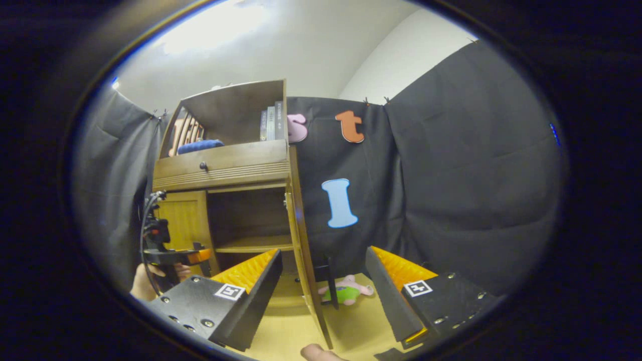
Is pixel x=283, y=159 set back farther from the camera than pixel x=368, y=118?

No.

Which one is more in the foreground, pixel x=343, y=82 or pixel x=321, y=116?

Pixel x=321, y=116.

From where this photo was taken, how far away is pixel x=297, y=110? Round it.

1.01 m.

